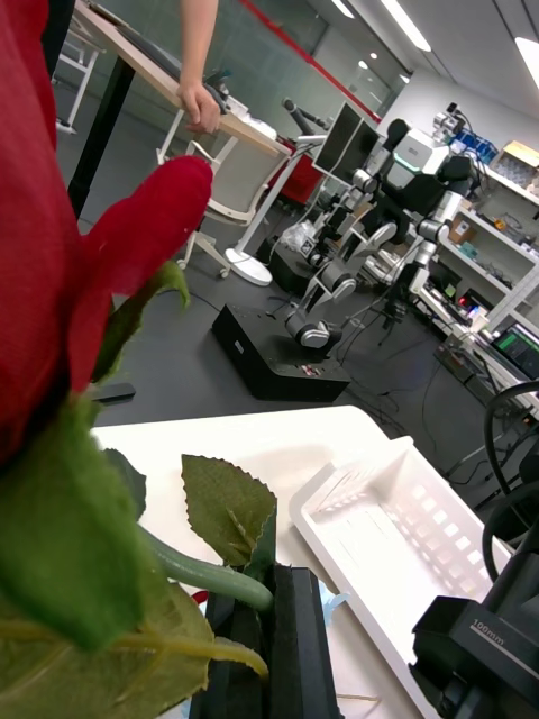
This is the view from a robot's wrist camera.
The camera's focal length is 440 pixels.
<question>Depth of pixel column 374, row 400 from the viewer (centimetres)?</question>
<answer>The camera is 316.3 centimetres from pixel column 374, row 400.</answer>
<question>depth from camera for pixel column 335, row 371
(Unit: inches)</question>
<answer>Roughly 106.7 inches.</answer>
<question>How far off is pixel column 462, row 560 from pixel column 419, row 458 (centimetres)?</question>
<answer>Best guess: 16.7 centimetres.</answer>
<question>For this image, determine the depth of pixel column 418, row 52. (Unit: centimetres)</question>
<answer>Close to 588.2 centimetres.</answer>
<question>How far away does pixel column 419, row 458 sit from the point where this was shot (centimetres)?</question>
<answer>Depth: 75.3 centimetres.</answer>
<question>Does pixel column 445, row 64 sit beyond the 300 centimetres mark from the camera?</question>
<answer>Yes.</answer>
